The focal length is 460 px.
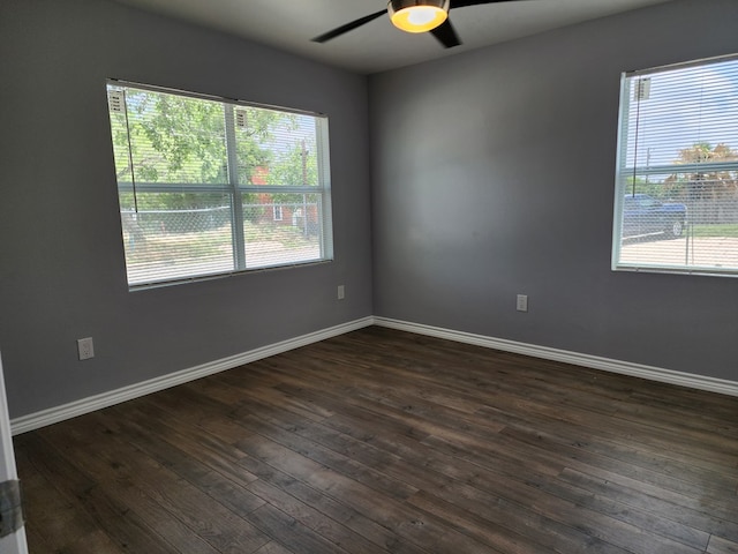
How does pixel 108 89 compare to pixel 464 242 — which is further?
pixel 464 242

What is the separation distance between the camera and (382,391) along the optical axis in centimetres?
309

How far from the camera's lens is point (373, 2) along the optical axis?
2.82m

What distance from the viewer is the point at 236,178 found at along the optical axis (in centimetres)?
351

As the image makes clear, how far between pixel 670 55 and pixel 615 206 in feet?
3.21

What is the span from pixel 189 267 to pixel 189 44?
5.05 ft

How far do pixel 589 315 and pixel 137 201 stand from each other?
330cm

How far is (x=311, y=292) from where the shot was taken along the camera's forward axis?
4211 millimetres

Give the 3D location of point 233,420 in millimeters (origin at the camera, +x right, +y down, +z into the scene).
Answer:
(-807, 855, 2715)

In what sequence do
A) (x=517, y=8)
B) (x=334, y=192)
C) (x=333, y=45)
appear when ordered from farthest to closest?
(x=334, y=192)
(x=333, y=45)
(x=517, y=8)

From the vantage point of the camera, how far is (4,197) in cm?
246

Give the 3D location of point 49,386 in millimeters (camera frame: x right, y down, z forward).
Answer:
(-1892, 644, 2695)

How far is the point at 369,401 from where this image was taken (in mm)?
2951

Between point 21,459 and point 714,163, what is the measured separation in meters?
4.29

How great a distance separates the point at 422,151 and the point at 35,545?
3740mm

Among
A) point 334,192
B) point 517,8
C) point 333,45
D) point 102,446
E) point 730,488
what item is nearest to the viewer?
point 730,488

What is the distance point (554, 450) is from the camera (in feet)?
7.55

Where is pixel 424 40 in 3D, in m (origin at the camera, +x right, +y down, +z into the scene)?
(0.43, -1.82, 3.51)

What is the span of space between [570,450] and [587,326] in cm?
141

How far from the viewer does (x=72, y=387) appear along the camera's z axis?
2785mm

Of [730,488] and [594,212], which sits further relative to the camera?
[594,212]

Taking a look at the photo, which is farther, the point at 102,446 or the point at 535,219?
the point at 535,219

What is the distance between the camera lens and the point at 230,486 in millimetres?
2070
